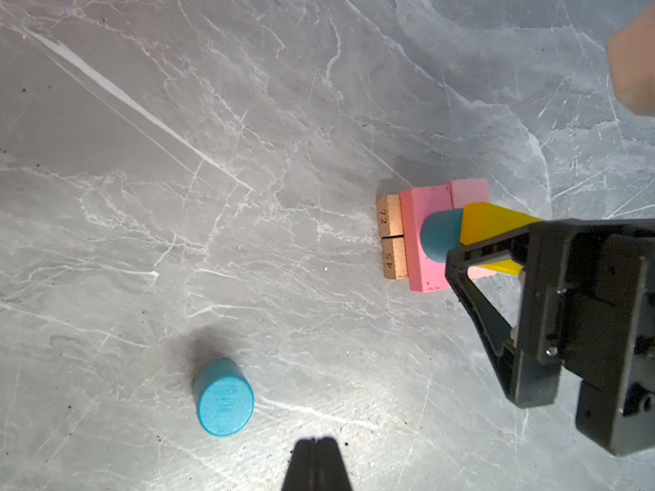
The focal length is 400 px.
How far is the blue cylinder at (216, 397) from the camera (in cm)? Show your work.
Physical span ≈ 2.8 cm
Edge pixels: (195, 402), (253, 391)
Span in the image = sqrt((253 - 195)^2 + (402 - 391)^2) = 59 px
Depth = focal length * physical span / span in the image = 400 * 2.8 / 59 = 19.0 cm
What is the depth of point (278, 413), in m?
0.240
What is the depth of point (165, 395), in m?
0.219
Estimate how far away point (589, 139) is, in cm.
34.0
